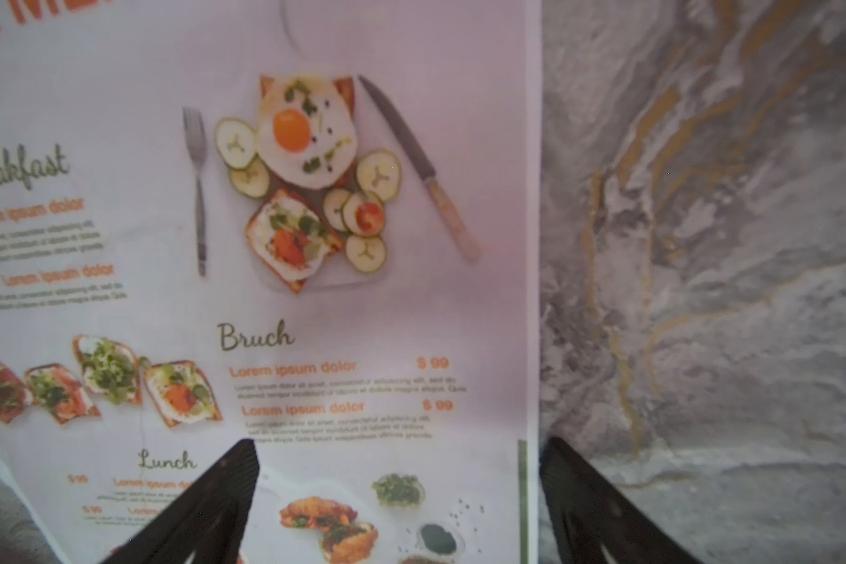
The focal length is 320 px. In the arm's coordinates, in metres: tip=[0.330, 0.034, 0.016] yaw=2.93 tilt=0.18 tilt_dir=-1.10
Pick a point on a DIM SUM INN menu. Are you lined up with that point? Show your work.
DIM SUM INN menu: pixel (242, 186)
Going straight down, the gripper lands at: (399, 439)
Offset right in the picture ≈ -0.040 m
Offset up in the picture ≈ 0.073 m
Picture right, in the arm's axes = (cos(yaw), sin(yaw)) = (cos(2.93), sin(2.93)) = (-0.978, 0.210)
Picture up, in the arm's axes = (-sin(yaw), cos(yaw)) = (-0.210, -0.978)
Move = offset right × picture right + offset up × picture up = -0.040 × (-0.978, 0.210) + 0.073 × (-0.210, -0.978) = (0.024, -0.080) m
New position = tip + move = (0.330, 0.034) + (0.024, -0.080) = (0.354, -0.046) m
Distance to move = √(0.024² + (-0.080)²) = 0.084 m
Lined up (within 0.02 m)? 0.084 ≥ 0.02, so no
